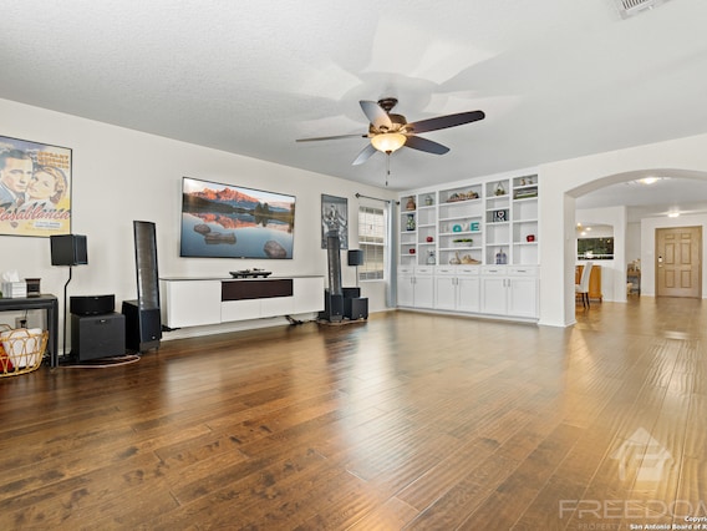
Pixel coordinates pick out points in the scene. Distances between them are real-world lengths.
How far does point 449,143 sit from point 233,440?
459 cm

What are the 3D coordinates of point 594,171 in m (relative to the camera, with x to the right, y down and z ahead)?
(3.67, -1.43, 5.87)

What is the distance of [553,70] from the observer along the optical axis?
3307mm

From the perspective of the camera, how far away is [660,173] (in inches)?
219

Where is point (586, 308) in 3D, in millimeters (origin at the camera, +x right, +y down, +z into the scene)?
(5325, 982, 8788)

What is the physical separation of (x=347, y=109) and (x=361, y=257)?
11.6ft

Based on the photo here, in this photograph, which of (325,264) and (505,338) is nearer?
(505,338)

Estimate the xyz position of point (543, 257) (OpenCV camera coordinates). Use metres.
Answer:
(3.19, -0.14, 6.45)

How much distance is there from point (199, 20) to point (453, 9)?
1.72 metres

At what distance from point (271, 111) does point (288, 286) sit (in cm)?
259

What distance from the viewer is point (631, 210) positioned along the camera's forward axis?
11222mm

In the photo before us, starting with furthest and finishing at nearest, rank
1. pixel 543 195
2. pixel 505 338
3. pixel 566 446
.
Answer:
pixel 543 195 → pixel 505 338 → pixel 566 446

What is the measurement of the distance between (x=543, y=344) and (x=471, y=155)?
2.93m

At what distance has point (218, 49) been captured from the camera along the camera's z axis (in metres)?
2.88

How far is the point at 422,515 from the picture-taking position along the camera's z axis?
1.47 meters

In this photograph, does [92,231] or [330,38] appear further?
[92,231]

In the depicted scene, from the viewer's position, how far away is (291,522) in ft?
4.58

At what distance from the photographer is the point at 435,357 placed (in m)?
4.05

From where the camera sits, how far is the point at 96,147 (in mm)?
4275

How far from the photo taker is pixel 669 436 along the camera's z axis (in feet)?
7.23

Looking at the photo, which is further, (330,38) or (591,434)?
(330,38)

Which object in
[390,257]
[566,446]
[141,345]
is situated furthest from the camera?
[390,257]

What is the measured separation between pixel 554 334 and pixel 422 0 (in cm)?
478
